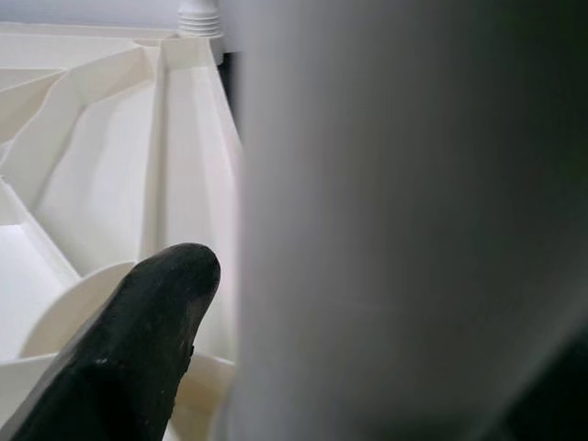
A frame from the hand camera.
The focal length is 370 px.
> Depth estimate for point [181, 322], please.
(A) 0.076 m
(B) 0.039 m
A
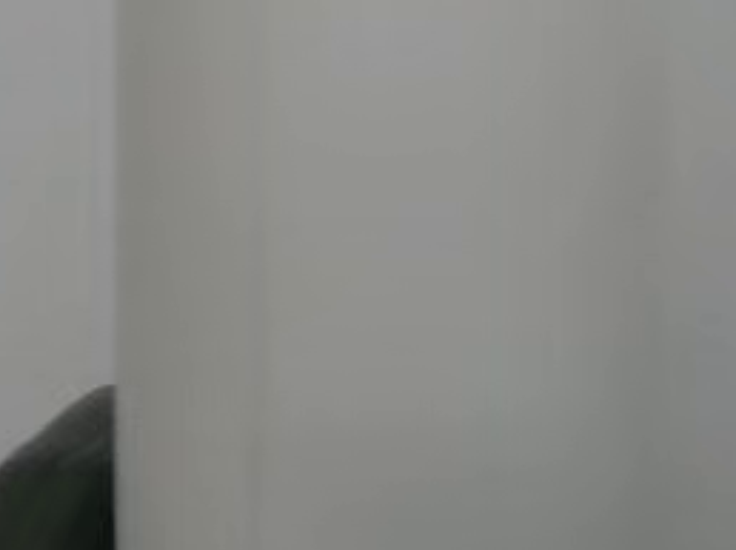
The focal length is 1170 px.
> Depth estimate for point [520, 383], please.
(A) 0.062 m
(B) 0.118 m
A
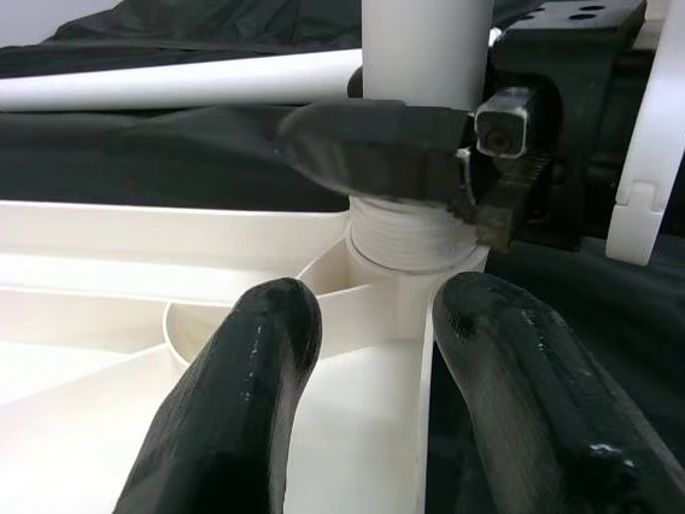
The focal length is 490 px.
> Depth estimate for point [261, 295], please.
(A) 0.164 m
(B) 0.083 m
B
